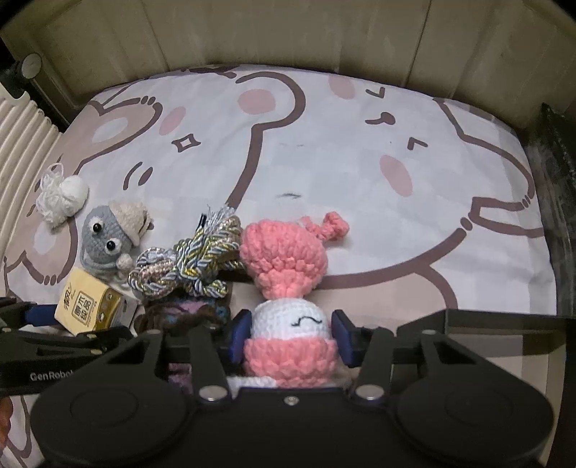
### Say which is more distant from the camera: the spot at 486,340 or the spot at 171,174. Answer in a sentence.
It would be the spot at 171,174.

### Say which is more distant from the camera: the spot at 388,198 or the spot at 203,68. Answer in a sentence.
It would be the spot at 203,68.

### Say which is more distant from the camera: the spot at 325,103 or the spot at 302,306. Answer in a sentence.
It would be the spot at 325,103.

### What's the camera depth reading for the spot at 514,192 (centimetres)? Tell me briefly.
Close to 22.8 cm.

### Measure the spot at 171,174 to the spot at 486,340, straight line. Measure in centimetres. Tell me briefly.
Around 32.6 cm.

